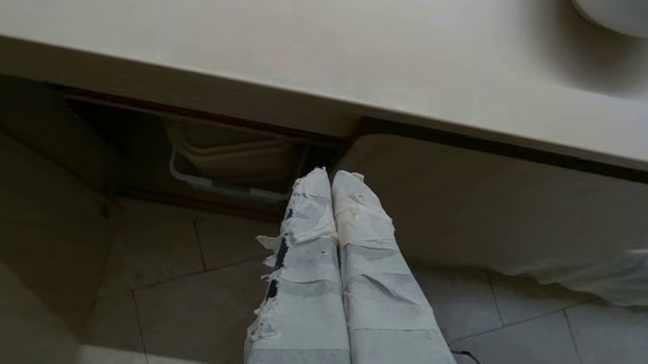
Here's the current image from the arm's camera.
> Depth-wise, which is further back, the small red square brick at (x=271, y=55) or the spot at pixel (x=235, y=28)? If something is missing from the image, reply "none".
none
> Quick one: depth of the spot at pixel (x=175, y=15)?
28.2 centimeters
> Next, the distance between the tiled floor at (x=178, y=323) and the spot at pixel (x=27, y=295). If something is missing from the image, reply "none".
44.1 centimeters
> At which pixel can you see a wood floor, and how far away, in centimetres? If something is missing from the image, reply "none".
none
